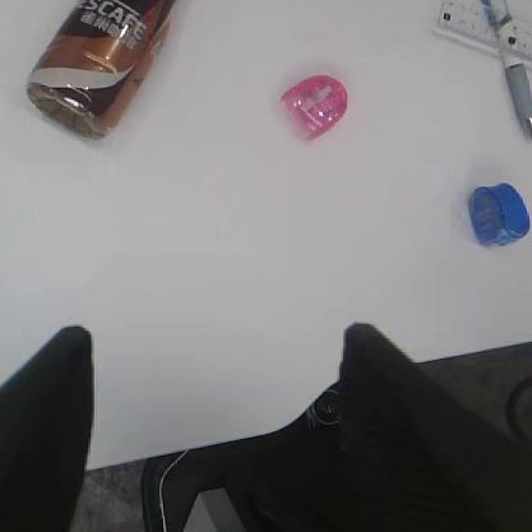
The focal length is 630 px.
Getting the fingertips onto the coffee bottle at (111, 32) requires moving 5.9 cm to the left, 3.6 cm up and 27.3 cm forward.
